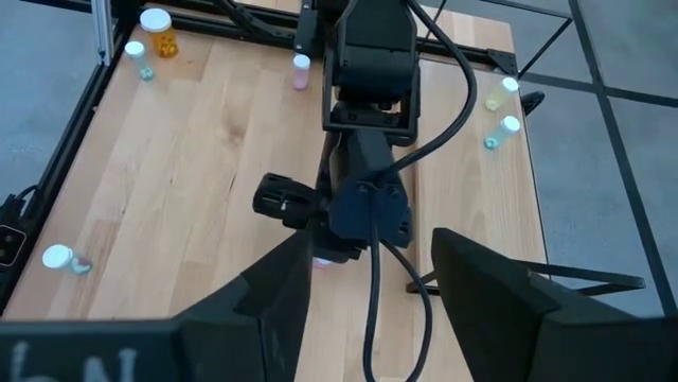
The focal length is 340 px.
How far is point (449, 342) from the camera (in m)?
0.48
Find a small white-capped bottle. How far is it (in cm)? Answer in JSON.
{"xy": [506, 88], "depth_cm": 55.7}
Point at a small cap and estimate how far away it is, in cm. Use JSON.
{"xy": [510, 122], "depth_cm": 51.9}
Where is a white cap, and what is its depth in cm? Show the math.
Pixel: (156, 20)
Endpoints: (140, 20), (171, 20)
Span in pixels = 171 - 140 = 31 px
Real span ≈ 4.7 cm
Distance = focal length · real span / span in pixels = 340 · 4.7 / 31 = 51.5 cm
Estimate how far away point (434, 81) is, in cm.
61.1
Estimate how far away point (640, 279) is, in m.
0.36
